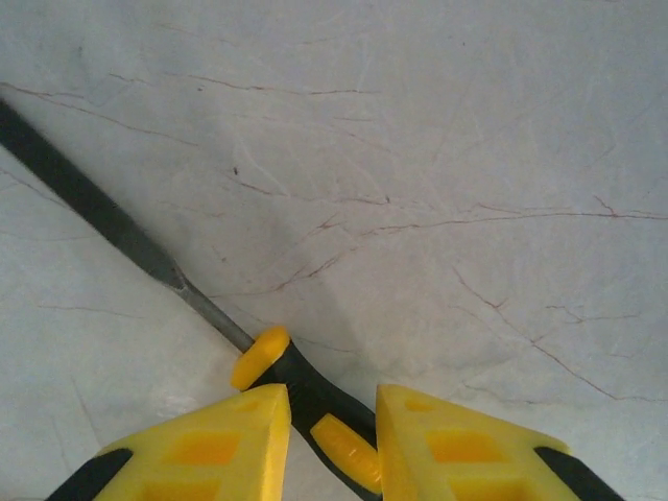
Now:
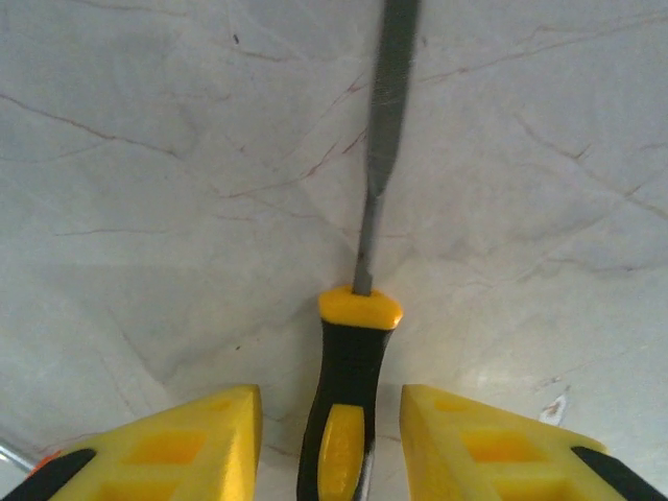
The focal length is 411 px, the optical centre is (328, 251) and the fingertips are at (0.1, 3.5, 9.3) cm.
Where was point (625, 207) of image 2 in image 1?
[531, 351]
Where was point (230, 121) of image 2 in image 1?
[218, 234]
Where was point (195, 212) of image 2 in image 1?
[173, 305]
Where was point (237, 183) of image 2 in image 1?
[215, 286]
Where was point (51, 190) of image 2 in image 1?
[44, 266]
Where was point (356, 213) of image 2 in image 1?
[312, 326]
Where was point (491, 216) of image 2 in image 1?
[423, 344]
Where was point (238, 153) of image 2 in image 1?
[220, 262]
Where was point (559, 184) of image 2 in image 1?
[481, 326]
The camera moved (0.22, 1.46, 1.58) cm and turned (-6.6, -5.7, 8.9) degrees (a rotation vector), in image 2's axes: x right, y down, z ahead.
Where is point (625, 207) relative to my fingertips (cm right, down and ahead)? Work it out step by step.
Same point in image 1: (531, 351)
Lens distortion: small
Without the rotation = (531, 351) rotated by (6.6, 5.7, -8.9) degrees = (591, 270)
Disparity in y = 270 - 207 = 63 px
Pixels from centre = 270 - 251 = 19 px
Depth = (focal length × move down - pixels from centre × move ahead) / disparity = (411 × 1.46 - 19 × 1.58) / 63 = (600.06 - 30.02) / 63 = 570.04 / 63 = 9.0 cm
Right of the camera = (x - centre x) × depth / focal length = (625 - 328) × 9.0 / 411 = 6.5 cm
Down from the camera = (y - centre y) × depth / focal length = (207 - 251) × 9.0 / 411 = -1.0 cm
From the fingertips = (right, down, depth) - fingertips = (6.5, -1.0, 9.0) - (0.1, 3.5, 9.3) = (6.4, -4.5, -0.3) cm
If I closed now, would that point be between the fingertips? no
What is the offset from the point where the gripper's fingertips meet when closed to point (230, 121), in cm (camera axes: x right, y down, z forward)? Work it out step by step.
Same point in image 1: (218, 234)
Lens distortion: small
Without the rotation = (218, 234) rotated by (6.6, 5.7, -8.9) degrees = (255, 201)
Disparity in y = 201 - 121 = 80 px
Pixels from centre = 201 - 251 = -50 px
Depth = (focal length × move down - pixels from centre × move ahead) / disparity = (411 × 1.46 - (-50) × 1.58) / 80 = (600.06 - (-79)) / 80 = 679.06 / 80 = 8.5 cm
Right of the camera = (x - centre x) × depth / focal length = (230 - 328) × 8.5 / 411 = -2.0 cm
Down from the camera = (y - centre y) × depth / focal length = (121 - 251) × 8.5 / 411 = -2.7 cm
From the fingertips = (right, down, depth) - fingertips = (-2.0, -2.7, 8.5) - (0.1, 3.5, 9.3) = (-2.1, -6.2, -0.8) cm
If I closed now, would that point be between the fingertips? no
